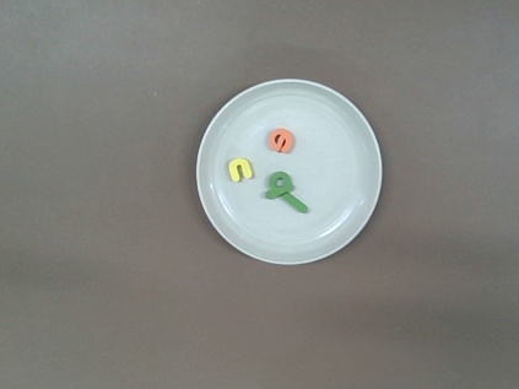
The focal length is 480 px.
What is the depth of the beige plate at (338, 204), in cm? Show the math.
True size: about 19.8 cm
Edges: (196, 171), (382, 171)
Size in the image = 382 - 196 = 186 px
Distance from the camera = focal length * true size / size in the image = 480 * 19.8 / 186 = 51.1 cm
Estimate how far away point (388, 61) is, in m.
0.501
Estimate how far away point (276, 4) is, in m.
0.488
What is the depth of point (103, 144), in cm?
52.7
